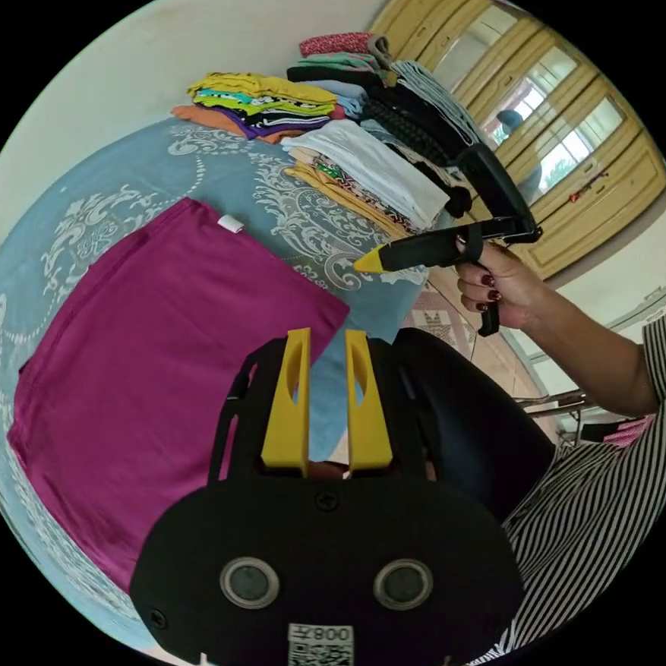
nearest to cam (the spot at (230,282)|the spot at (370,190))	spot at (230,282)
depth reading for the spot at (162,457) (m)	0.20
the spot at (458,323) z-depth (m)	1.50
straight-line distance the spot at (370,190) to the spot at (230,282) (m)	0.41
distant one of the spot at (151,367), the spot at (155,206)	spot at (155,206)
